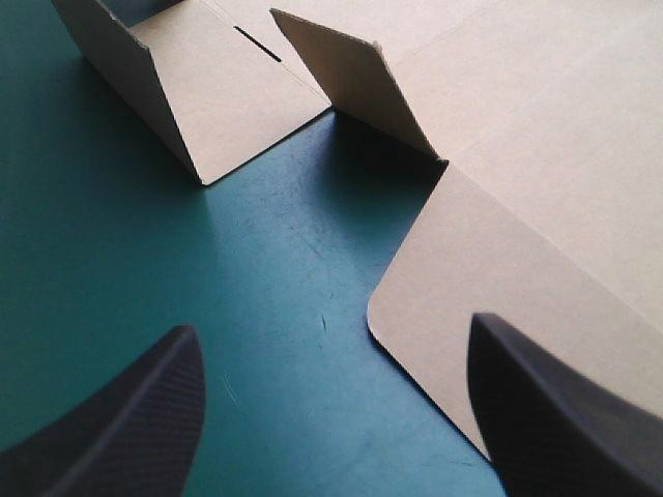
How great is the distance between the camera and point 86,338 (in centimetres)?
26.2

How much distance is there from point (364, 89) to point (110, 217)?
0.545 feet

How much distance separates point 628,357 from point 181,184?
10.04 inches

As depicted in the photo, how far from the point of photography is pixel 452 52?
0.366m

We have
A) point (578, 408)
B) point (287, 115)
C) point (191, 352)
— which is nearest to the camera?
point (578, 408)

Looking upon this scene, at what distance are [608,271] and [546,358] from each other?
0.195 meters

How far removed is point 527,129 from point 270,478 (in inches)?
9.54

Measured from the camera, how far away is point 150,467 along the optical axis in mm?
90

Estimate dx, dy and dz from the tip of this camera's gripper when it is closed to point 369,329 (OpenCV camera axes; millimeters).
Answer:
(19, 21, 134)

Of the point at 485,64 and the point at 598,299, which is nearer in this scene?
the point at 598,299

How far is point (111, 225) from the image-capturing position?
302mm

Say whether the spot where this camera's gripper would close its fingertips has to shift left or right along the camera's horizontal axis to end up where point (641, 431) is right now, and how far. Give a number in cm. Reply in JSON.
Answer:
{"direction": "right", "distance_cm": 4.1}

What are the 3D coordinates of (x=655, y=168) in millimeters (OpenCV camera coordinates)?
(185, -31, 293)

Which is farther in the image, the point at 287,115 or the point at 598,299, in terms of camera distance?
the point at 287,115

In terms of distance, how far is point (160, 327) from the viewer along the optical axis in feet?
0.860

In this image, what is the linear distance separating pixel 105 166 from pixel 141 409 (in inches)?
10.82

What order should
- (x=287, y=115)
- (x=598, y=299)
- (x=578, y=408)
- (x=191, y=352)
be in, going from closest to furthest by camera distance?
(x=578, y=408) → (x=191, y=352) → (x=598, y=299) → (x=287, y=115)

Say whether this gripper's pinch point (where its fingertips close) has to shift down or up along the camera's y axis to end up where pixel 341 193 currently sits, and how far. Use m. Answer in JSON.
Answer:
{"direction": "up", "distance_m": 0.049}

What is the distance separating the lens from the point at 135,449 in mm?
84

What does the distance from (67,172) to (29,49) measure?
14.6 cm

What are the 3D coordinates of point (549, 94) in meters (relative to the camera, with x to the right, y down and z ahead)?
(0.142, -0.083, 0.331)

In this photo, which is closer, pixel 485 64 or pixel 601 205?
pixel 601 205

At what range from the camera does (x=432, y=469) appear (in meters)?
0.217

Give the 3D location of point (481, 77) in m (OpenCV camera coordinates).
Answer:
(0.104, -0.099, 0.349)

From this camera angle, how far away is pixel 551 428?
0.079 m

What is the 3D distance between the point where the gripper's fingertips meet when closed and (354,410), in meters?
0.125

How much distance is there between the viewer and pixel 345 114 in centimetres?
34.1
